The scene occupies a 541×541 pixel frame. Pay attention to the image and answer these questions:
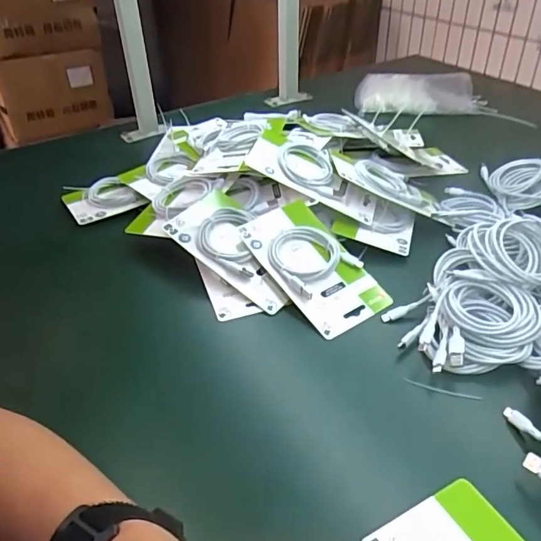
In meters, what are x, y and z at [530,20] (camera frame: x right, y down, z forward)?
(0.711, -0.683, 1.384)

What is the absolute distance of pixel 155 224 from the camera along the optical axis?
2.105 ft

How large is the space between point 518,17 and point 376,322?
1.290m

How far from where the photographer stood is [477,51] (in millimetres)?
1595

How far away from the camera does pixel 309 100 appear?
108.4cm

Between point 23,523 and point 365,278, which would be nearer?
point 23,523

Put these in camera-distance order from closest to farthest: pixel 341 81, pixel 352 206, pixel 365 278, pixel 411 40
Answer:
pixel 365 278 → pixel 352 206 → pixel 341 81 → pixel 411 40

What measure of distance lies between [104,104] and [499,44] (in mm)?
1446

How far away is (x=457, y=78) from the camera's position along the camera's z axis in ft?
3.284

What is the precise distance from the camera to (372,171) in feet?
2.262

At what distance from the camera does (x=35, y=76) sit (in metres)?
1.872

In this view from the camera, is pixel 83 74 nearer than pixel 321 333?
No

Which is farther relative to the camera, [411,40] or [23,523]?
[411,40]

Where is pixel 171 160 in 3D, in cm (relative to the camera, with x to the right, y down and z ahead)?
(-15.3, -17.0, 78.6)

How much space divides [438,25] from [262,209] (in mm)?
1344

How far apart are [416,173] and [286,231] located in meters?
0.289

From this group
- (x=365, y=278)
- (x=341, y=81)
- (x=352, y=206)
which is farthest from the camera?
(x=341, y=81)

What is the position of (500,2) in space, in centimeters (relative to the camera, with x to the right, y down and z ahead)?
(64.4, -74.9, 141.9)

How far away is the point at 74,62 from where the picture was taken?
1.928 metres

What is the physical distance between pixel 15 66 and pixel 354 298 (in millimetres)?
1770

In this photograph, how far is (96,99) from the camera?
2009 mm

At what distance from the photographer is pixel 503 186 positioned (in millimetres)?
706

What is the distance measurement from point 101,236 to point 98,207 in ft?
0.158
